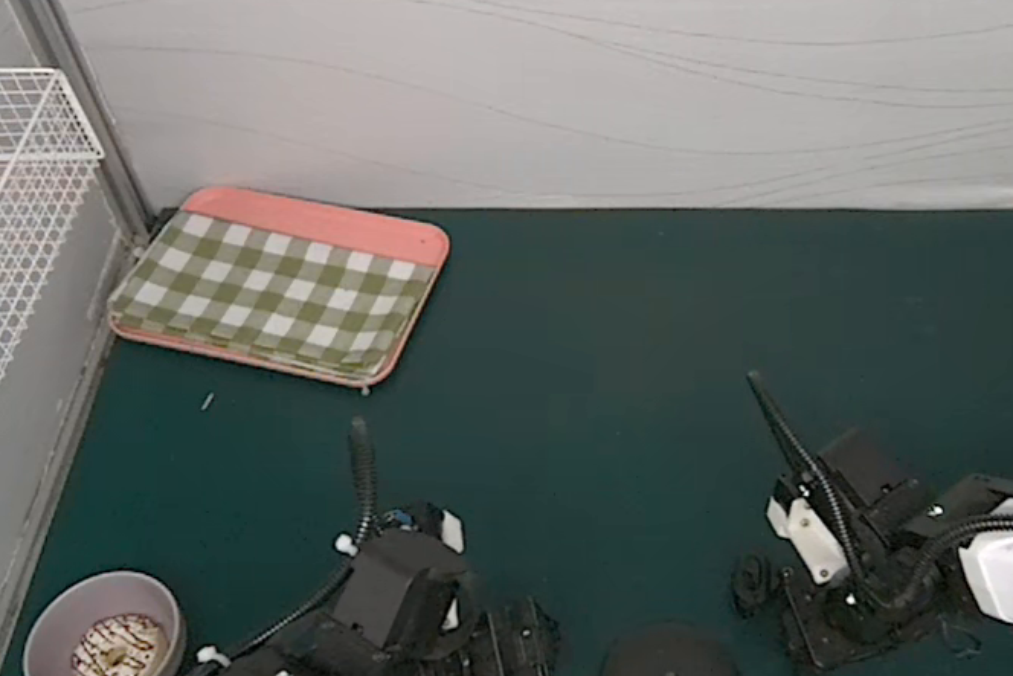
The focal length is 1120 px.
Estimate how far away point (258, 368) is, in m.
1.097
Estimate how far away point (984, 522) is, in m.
0.657
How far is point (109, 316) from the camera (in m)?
1.130
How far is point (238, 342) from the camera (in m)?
1.116
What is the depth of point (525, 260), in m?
1.206
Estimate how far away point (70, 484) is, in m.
1.020
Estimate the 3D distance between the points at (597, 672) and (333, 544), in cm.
32.1
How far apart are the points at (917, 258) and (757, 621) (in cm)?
47.5
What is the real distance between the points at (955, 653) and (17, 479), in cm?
85.0
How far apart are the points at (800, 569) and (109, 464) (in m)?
0.650
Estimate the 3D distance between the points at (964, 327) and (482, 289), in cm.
50.2
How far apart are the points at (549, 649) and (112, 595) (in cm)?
36.1
